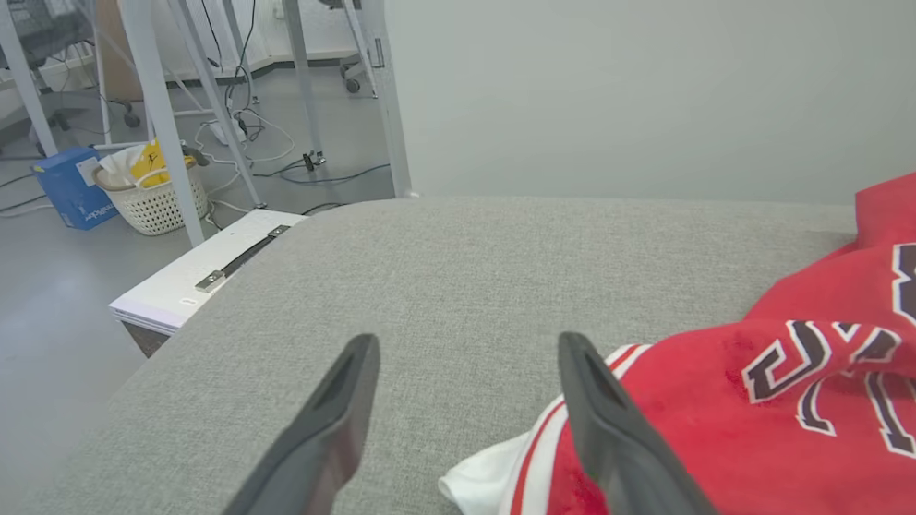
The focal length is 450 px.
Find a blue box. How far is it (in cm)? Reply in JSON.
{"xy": [78, 199], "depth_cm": 129.3}
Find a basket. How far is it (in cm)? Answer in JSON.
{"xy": [149, 206], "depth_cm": 121.7}
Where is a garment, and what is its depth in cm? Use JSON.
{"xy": [842, 409], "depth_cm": 19.0}
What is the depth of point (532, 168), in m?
0.639
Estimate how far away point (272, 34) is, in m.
2.815
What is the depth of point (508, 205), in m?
0.402
